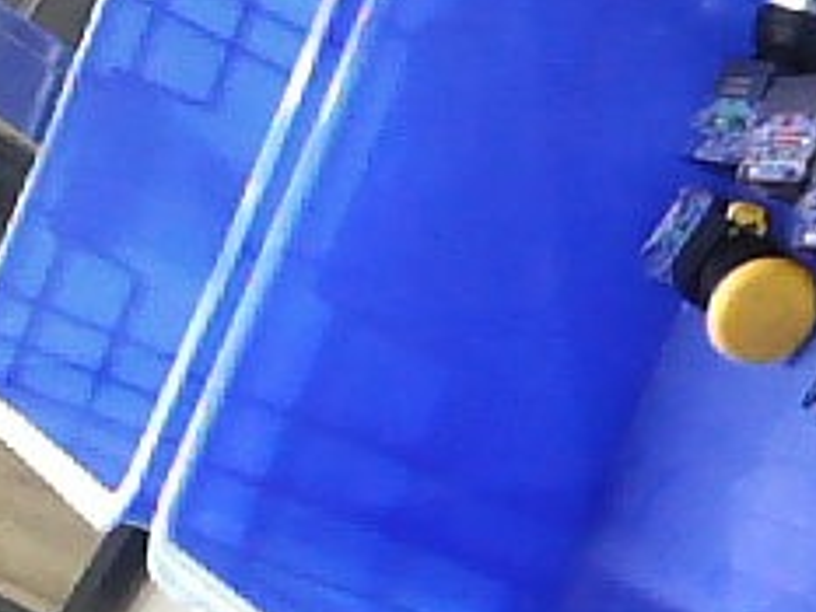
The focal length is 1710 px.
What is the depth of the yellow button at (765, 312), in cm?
57.5
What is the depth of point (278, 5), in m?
1.015
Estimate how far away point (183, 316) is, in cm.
102.9
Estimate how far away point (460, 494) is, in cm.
63.2
